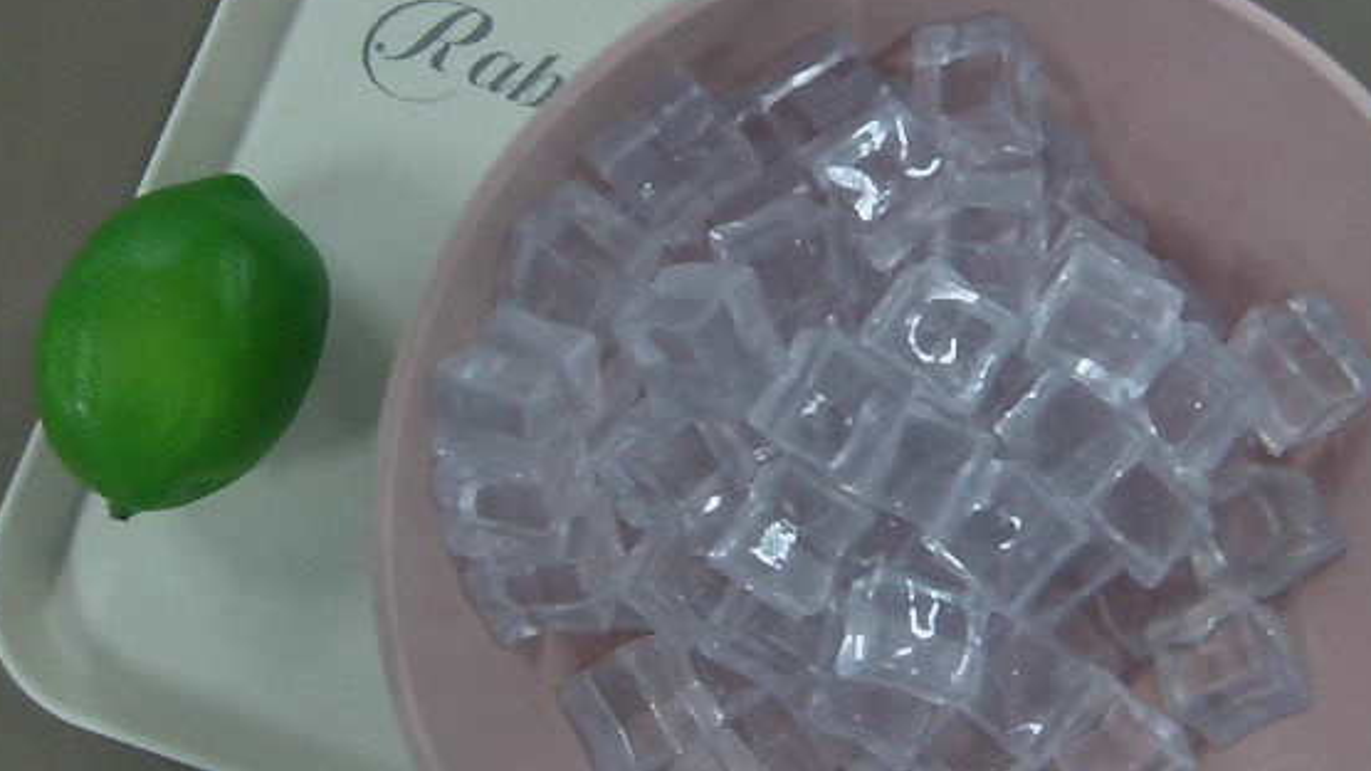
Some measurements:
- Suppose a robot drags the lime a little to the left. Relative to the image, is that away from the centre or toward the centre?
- Away from the centre.
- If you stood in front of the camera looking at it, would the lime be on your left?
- No.
